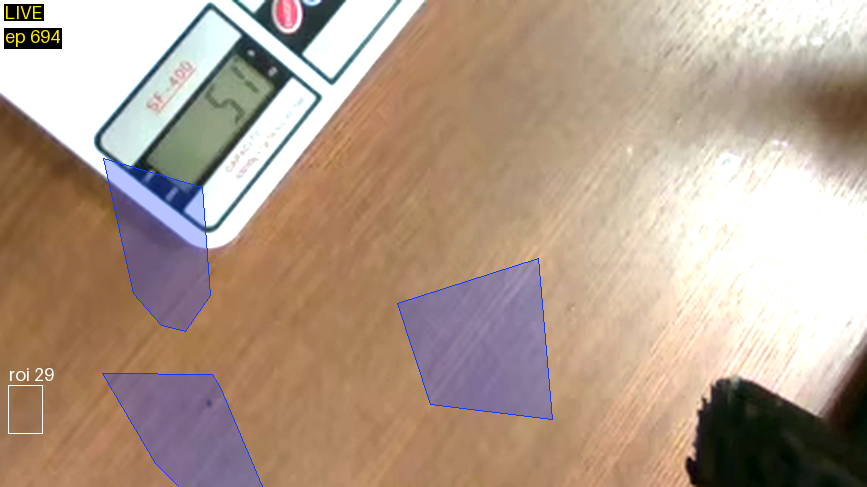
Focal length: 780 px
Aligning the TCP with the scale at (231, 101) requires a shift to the left.
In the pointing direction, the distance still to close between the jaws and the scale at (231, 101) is 198 mm.
